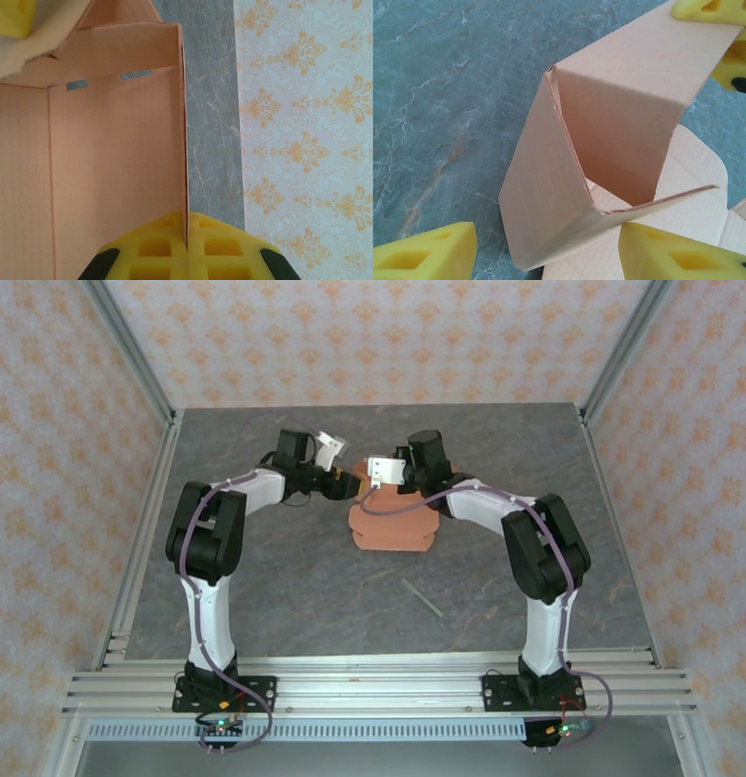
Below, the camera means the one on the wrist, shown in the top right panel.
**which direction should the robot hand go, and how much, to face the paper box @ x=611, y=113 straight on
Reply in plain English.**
Slide 1.8 centimeters right and 4.8 centimeters up.

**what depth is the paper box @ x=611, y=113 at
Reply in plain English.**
I'd say 7.0 centimeters.

